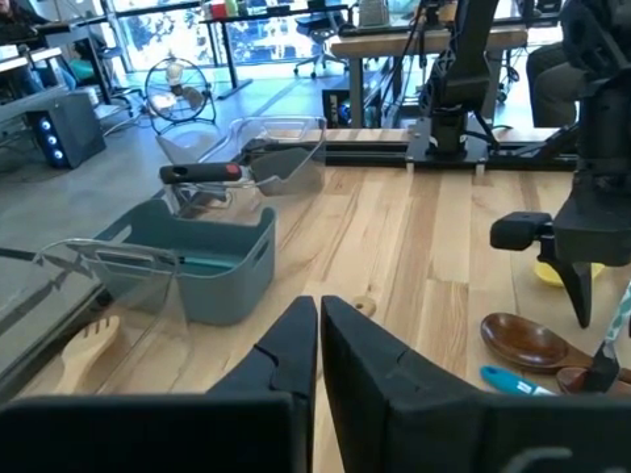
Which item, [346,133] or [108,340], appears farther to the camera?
[346,133]

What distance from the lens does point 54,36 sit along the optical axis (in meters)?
3.540

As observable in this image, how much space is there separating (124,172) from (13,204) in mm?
809

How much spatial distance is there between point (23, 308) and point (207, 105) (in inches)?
153.30

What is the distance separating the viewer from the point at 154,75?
160.95 inches

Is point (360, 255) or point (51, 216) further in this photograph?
point (51, 216)

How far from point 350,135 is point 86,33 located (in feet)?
13.625

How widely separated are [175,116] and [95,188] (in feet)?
4.301

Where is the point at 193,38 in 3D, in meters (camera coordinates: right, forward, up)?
(-1.327, 4.545, 2.157)

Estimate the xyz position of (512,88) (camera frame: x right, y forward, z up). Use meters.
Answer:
(1.376, 3.106, 1.041)

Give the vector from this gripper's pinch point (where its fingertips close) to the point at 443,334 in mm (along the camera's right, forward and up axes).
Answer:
(121, 308, -74)

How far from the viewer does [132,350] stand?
0.432m

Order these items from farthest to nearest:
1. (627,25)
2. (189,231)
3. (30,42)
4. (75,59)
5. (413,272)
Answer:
(75,59) → (30,42) → (189,231) → (413,272) → (627,25)

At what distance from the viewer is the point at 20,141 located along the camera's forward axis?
3.835 meters

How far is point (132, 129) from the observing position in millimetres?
4102

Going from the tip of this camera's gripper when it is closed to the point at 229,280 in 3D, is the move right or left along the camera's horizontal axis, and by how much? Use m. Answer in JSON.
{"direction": "left", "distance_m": 0.085}

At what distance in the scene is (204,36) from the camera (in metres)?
4.523

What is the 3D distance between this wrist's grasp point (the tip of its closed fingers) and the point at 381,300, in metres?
0.365

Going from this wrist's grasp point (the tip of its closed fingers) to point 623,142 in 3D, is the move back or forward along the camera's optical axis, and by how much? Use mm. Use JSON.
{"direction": "forward", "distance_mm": 220}

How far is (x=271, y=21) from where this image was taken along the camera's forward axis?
443.2 cm

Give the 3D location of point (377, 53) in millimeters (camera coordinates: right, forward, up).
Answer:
(264, 1854, 786)

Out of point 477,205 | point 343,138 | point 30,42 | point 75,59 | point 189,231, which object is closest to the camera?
point 189,231

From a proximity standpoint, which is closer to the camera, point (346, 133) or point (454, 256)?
point (454, 256)

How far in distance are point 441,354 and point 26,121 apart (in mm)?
3892

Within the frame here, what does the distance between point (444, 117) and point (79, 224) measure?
2526mm

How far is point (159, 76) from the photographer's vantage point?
4118mm

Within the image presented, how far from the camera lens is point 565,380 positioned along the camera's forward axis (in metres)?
0.346
